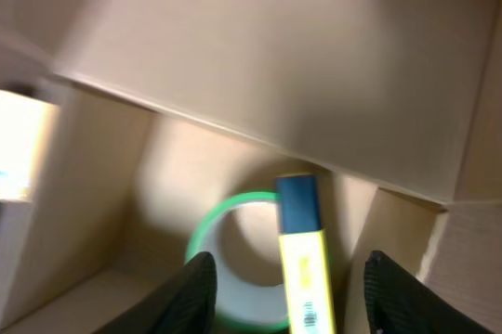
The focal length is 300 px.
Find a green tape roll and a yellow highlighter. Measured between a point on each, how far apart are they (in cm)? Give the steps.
Green tape roll: pixel (250, 306), depth ≈ 21.4 cm
Yellow highlighter: pixel (302, 241), depth ≈ 16.8 cm
Difference across the image ≈ 6.8 cm
Depth difference = 21.4 - 16.8 = 4.6 cm
Straight-line distance = sqrt(difference across the image^2 + depth difference^2) = sqrt(6.8^2 + 4.6^2) = 8.2 cm
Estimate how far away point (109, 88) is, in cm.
13.4
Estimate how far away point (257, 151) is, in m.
0.23
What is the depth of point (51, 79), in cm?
23.5
